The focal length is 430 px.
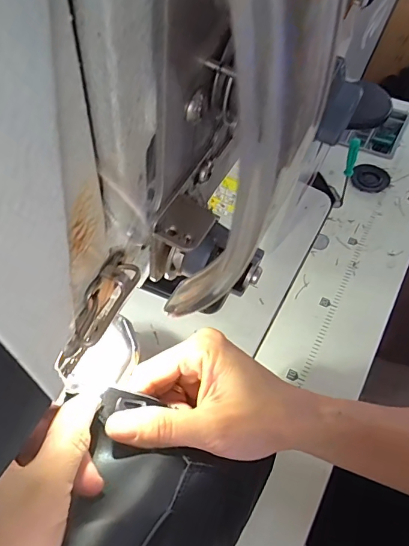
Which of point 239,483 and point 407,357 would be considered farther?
point 407,357

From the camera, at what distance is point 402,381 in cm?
116.2

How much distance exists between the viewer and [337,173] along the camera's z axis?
603mm

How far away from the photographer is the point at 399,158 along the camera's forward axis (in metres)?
0.621

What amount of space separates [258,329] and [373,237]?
0.197 metres

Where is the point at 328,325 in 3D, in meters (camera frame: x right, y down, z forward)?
(0.140, 0.060, 0.479)

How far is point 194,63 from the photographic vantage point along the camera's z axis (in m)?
0.102

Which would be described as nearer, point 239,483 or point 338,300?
point 239,483

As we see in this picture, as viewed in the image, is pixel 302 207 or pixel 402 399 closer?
pixel 302 207

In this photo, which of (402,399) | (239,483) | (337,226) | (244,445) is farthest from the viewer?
(402,399)

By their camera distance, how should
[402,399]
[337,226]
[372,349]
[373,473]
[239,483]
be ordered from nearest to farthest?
[239,483] → [373,473] → [372,349] → [337,226] → [402,399]

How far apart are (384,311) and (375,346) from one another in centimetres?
4.7

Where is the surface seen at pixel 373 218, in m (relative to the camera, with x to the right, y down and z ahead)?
(0.218, -0.068, 0.557)

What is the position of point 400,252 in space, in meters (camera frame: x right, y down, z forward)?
(0.238, -0.024, 0.524)

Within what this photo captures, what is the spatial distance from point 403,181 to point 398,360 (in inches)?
31.38

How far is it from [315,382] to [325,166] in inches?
12.59

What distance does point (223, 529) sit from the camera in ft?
0.881

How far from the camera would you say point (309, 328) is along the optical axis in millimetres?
477

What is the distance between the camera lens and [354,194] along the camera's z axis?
1.922 feet

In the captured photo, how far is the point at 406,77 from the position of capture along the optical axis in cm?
125.9

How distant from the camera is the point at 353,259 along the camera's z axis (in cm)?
52.5

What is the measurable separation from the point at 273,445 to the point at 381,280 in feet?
1.050

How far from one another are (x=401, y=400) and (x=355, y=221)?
76.9 centimetres
